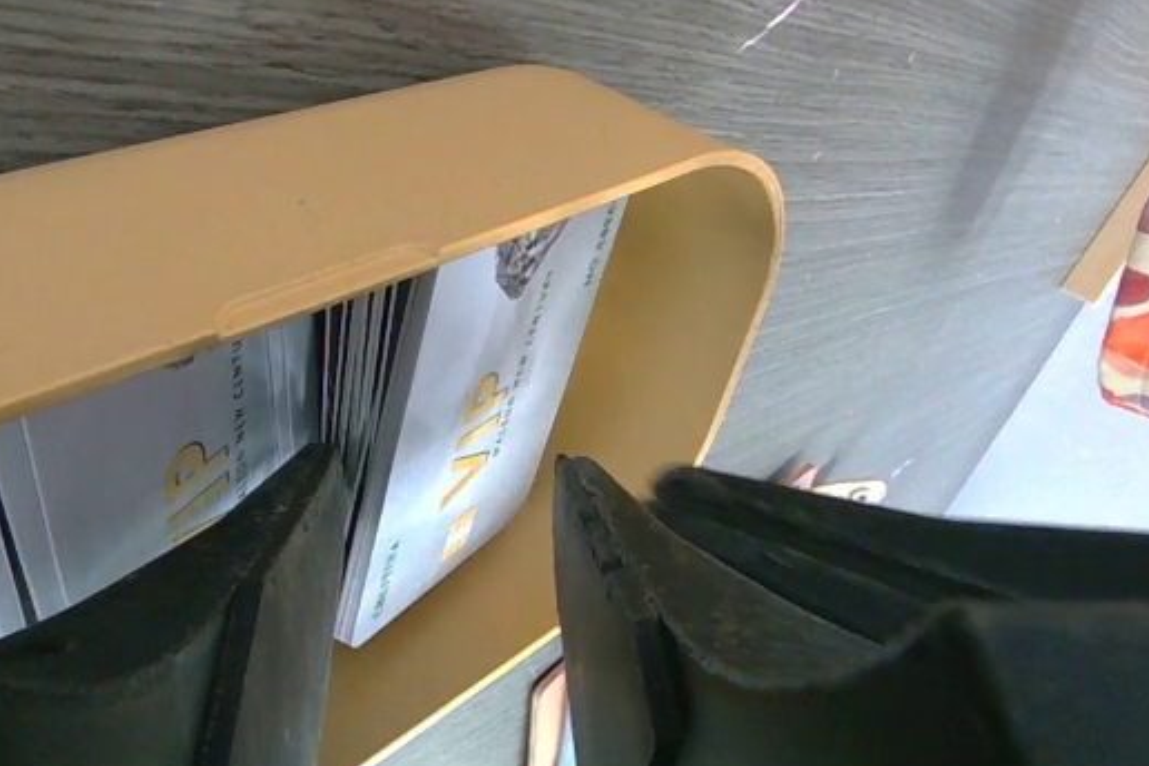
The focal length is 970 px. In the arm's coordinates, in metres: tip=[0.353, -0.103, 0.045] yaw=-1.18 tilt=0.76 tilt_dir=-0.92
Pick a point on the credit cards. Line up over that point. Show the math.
Credit cards: at (475, 404)
Going straight down, the gripper lands at: (444, 457)
Gap right in the picture: about 0.005 m
Gap up in the picture: about 0.009 m
Picture right, in the arm's axes = (cos(yaw), sin(yaw)) = (cos(-1.18), sin(-1.18)) = (0.381, -0.925)
Picture up, in the arm's axes = (-sin(yaw), cos(yaw)) = (0.925, 0.381)
Move = gap right * picture right + gap up * picture up = 0.005 * (0.381, -0.925) + 0.009 * (0.925, 0.381) = (0.010, -0.001) m
New position = tip + move = (0.353, -0.103) + (0.010, -0.001) = (0.363, -0.104) m
Distance to move = sqrt(0.010^2 + (-0.001)^2) = 0.010 m
Lined up to begin with (within 0.02 m)? 0.010 < 0.02, so yes
